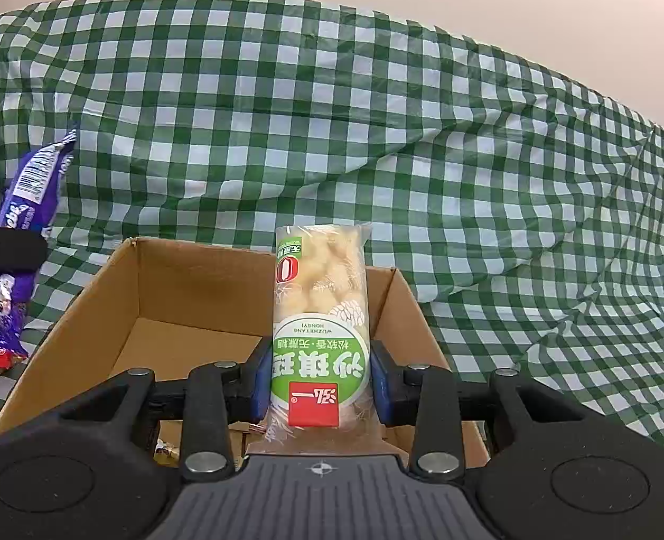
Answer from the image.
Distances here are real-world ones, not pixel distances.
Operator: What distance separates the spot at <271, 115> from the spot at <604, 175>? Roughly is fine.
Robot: The real-world distance between the spot at <271, 115> and the spot at <604, 175> is approximately 69cm.
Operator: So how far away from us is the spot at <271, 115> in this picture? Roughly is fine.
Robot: From the lens, the spot at <271, 115> is about 58cm away.
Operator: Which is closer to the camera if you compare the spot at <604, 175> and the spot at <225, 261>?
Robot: Between the spot at <604, 175> and the spot at <225, 261>, the one closer to the camera is the spot at <225, 261>.
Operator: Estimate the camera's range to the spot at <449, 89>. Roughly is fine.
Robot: The spot at <449, 89> lies at roughly 61cm from the camera.
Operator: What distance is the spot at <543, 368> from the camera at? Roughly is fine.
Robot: The picture puts the spot at <543, 368> at a depth of 50cm.
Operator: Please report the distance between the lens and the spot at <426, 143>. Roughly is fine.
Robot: The z-distance from the camera to the spot at <426, 143> is 62cm.
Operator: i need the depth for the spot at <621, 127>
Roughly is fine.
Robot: The distance from the camera to the spot at <621, 127> is 70cm.
